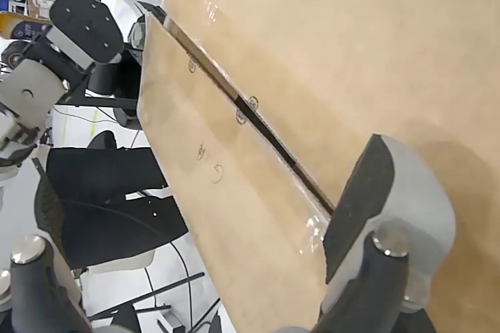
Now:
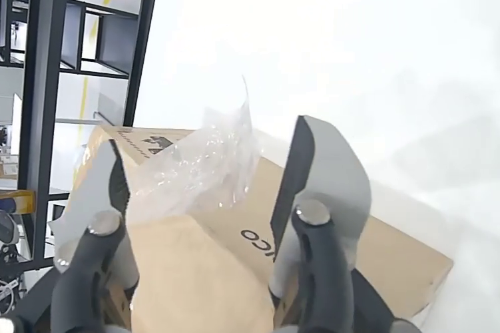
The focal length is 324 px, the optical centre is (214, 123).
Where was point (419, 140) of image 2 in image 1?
out of view
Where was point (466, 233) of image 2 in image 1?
out of view
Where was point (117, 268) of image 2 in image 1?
on the gripper
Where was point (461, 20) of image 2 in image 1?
out of view
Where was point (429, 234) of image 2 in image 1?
out of view
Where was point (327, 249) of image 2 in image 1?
on the gripper
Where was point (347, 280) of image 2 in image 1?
on the gripper
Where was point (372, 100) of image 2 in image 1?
out of view
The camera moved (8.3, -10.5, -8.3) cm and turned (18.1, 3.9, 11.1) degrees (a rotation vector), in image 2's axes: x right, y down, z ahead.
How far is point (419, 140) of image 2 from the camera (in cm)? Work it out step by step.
Same point in image 1: out of view, so can't triangulate
Depth by eye ≈ 23.8 cm
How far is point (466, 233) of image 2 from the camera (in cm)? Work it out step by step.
Same point in image 1: out of view, so can't triangulate
Depth by eye ≈ 21.3 cm
